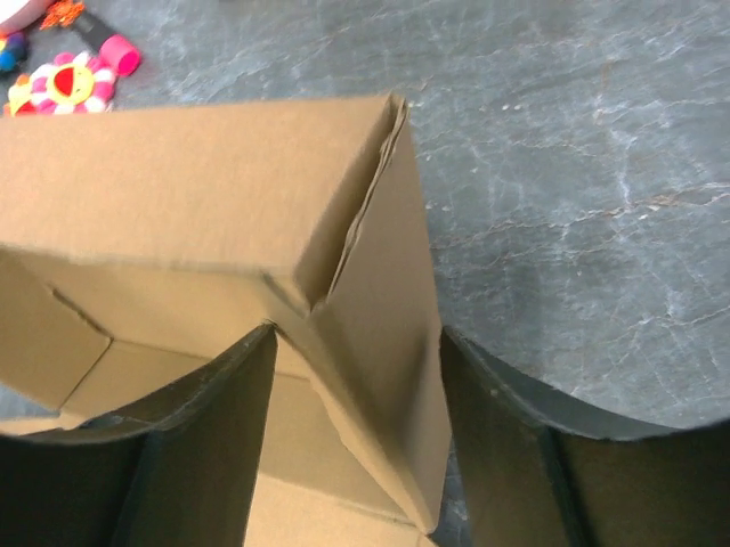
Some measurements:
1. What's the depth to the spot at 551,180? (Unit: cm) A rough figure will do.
25 cm
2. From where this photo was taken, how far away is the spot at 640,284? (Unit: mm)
225 mm
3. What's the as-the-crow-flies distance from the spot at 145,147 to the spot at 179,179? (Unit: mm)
24 mm
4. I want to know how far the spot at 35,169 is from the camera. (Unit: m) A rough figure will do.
0.15 m
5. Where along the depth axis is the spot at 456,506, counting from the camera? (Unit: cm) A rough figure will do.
23 cm
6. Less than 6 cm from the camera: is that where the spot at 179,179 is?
No
